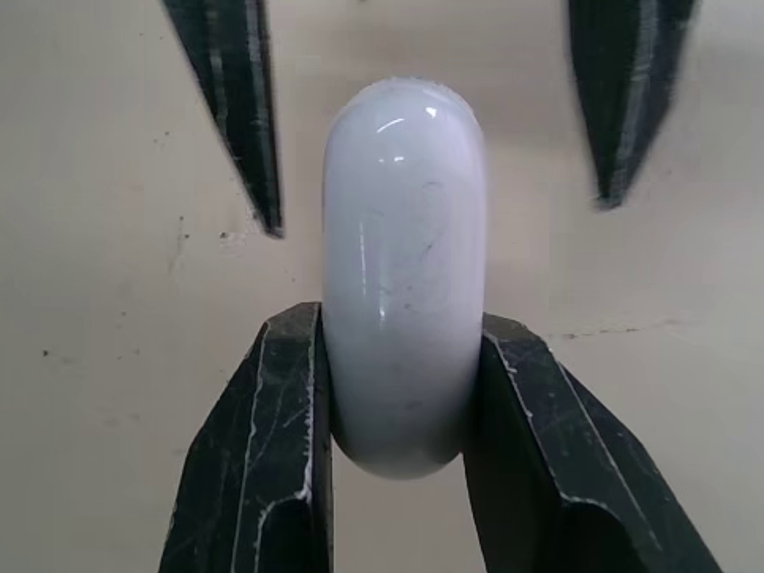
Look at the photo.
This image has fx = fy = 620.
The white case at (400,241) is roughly 0.8 inches across.
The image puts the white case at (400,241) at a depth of 2.8 inches.
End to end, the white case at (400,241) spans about 2.0 inches.
